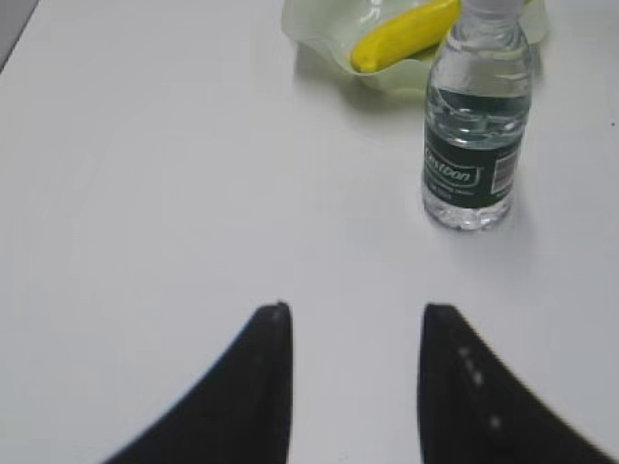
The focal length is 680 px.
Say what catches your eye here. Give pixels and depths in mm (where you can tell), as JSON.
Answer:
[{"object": "water bottle", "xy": [478, 100]}, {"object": "banana", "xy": [429, 24], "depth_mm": 523}]

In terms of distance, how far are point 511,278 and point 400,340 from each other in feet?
0.264

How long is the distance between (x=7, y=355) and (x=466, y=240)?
28.1cm

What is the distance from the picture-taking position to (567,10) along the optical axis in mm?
575

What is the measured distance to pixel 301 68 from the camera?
55.4 cm

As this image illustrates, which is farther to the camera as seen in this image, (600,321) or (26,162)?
(26,162)

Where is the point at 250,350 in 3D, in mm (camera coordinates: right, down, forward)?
(-8, 17, 101)

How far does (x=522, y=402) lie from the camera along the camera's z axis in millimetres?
87

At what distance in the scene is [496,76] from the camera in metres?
0.339

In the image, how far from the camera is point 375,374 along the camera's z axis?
38.2 centimetres

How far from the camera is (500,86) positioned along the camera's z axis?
0.342 m

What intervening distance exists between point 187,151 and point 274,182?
0.247 feet

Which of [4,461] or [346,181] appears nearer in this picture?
[4,461]

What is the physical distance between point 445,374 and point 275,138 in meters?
0.421

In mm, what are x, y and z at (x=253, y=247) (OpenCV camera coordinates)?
(-36, 10, 443)

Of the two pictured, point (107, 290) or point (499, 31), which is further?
point (107, 290)

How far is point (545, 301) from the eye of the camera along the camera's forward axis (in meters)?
0.399

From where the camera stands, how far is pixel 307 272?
42.7 cm
